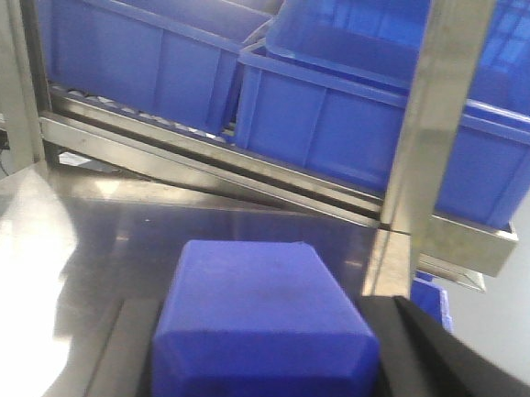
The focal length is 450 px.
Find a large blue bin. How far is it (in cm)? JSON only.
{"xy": [263, 344], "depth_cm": 8.1}
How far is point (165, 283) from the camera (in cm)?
50.0
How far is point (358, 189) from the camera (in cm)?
68.2
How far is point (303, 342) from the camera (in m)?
0.081
